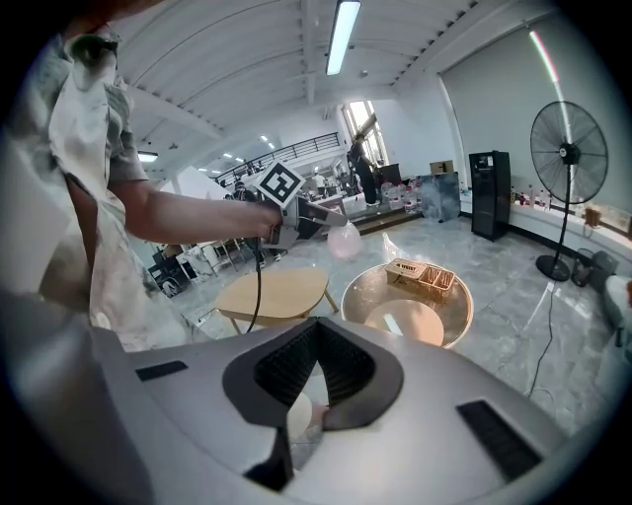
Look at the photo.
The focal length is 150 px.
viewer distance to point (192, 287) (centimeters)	304
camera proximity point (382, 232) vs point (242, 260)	point (382, 232)
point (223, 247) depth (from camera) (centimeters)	293
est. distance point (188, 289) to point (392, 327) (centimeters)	441
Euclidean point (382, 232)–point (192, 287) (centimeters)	459
